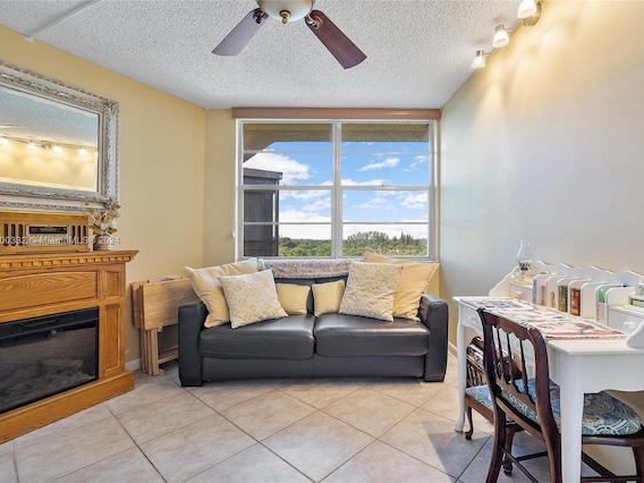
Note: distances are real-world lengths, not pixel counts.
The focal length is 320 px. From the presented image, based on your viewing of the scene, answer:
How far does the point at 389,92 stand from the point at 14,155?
10.2ft

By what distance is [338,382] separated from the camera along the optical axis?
258 cm

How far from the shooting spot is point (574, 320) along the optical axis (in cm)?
136

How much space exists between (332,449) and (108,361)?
1.84 meters

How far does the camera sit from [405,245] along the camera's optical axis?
3.77m

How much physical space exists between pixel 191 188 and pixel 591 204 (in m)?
3.51

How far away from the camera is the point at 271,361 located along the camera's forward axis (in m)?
2.55

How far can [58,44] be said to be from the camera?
252cm

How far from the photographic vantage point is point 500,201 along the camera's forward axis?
7.67 feet

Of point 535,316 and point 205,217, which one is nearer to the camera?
point 535,316

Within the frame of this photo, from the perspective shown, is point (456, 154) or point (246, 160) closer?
point (456, 154)

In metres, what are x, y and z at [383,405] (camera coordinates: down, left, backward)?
(1.16, -0.44, -2.22)

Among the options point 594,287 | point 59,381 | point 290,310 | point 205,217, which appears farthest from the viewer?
point 205,217

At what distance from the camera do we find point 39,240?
86.1 inches

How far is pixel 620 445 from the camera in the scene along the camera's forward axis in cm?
107

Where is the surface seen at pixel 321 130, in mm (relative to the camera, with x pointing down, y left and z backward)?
(-1338, -3, -3820)

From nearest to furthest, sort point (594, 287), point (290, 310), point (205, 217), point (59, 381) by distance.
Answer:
point (594, 287) < point (59, 381) < point (290, 310) < point (205, 217)

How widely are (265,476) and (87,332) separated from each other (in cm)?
173

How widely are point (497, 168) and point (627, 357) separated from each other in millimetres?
1682

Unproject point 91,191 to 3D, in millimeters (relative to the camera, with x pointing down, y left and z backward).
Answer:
(-420, 1911, -2726)

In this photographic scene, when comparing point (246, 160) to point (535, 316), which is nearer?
point (535, 316)

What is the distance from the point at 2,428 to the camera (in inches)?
76.2

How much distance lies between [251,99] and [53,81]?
161 centimetres
